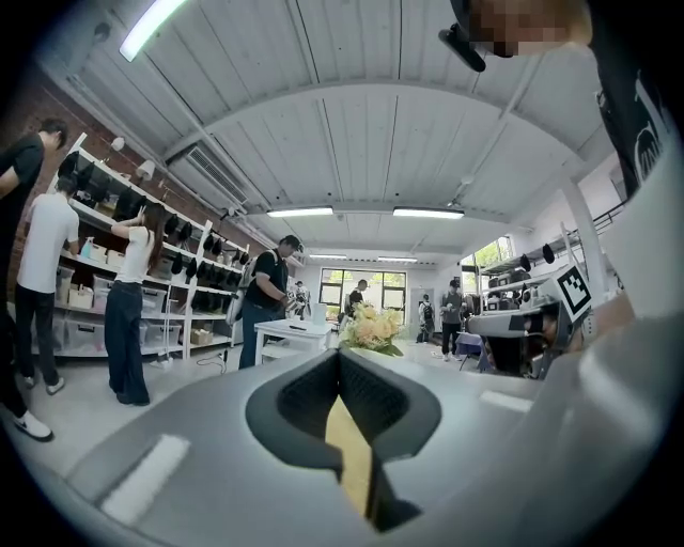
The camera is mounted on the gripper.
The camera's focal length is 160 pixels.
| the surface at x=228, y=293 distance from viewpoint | 2.42 metres |
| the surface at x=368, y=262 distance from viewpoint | 5.14 metres |
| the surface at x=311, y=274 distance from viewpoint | 5.17 metres |
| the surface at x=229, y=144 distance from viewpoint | 1.61 metres |
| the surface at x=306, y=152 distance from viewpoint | 1.85 metres |
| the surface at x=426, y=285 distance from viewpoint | 5.05 metres |
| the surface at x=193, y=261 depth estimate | 1.76 metres |
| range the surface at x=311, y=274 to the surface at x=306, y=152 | 3.76 metres |
